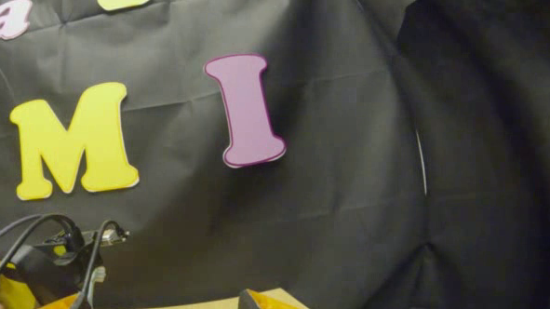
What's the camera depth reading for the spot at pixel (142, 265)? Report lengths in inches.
23.9 in
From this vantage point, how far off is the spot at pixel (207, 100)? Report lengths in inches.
27.9 in
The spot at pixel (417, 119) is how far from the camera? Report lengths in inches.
29.9 in
